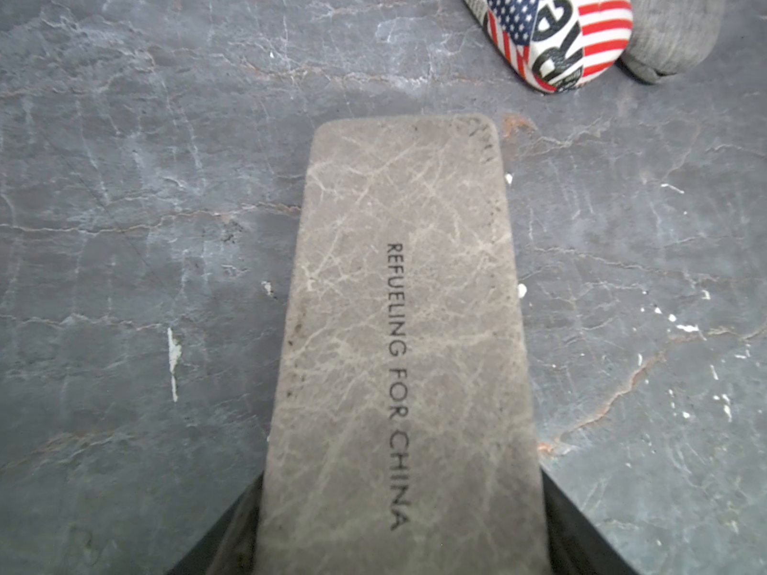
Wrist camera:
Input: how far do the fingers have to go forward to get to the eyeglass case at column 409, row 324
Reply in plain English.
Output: About 1.3 cm, forward only.
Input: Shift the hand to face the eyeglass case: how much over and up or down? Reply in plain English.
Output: 0.2 cm right and 4.0 cm up in the gripper's frame.
